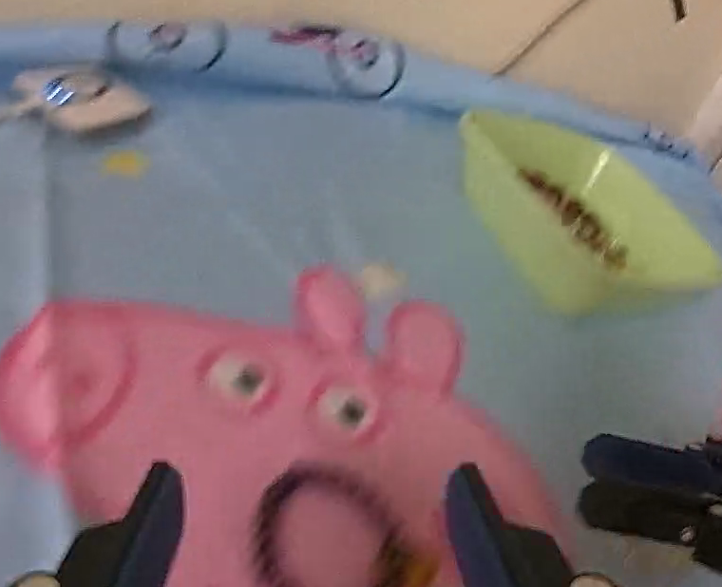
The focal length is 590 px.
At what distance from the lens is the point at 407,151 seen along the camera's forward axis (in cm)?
41.7

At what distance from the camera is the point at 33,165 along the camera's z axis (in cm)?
27.7

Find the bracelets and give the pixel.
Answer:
(332, 558)

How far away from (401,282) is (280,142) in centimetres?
13.1

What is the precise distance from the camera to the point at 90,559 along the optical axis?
7.7 cm

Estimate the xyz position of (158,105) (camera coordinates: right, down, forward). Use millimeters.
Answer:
(-130, -126, 356)

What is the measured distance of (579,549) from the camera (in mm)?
227

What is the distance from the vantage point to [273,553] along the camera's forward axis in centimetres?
18.4

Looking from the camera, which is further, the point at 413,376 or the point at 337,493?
the point at 413,376

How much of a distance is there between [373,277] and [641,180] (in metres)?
0.266

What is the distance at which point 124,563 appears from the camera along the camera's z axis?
0.077 m

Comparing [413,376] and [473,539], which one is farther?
[413,376]

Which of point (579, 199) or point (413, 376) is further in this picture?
point (579, 199)

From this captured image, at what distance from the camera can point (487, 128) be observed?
1.316ft

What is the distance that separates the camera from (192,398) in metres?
0.217

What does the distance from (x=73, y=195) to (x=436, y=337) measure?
199 millimetres

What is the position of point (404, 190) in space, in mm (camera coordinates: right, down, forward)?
(28, -67, 375)

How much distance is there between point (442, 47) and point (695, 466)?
41.5 centimetres
